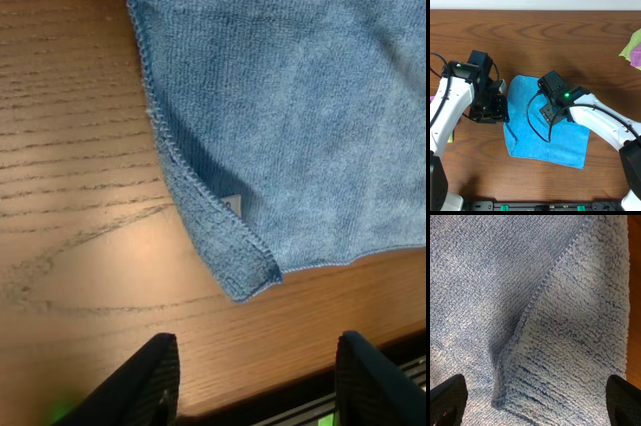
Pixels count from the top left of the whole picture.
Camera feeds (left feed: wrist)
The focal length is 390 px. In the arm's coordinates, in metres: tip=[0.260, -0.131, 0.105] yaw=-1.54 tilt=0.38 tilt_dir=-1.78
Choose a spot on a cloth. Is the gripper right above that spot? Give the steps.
Cloth: at (343, 130)
Where the gripper would land: (171, 183)
Gap right in the image ≈ 0.098 m
Gap up in the image ≈ 0.009 m
Image right, in the arm's axes = (cos(yaw), sin(yaw)) = (cos(-1.54), sin(-1.54)) = (0.031, -1.000)
Image up, in the arm's axes = (-sin(yaw), cos(yaw)) = (1.000, 0.031)
Move = gap right * image right + gap up * image up = 0.098 * (0.031, -1.000) + 0.009 * (1.000, 0.031) = (0.012, -0.098) m
Goal = tip + move = (0.260, -0.131) + (0.012, -0.098) = (0.272, -0.229) m
Distance to move = sqrt(0.012^2 + (-0.098)^2) = 0.099 m
Lined up (within 0.02 m)? 0.099 >= 0.02, so no
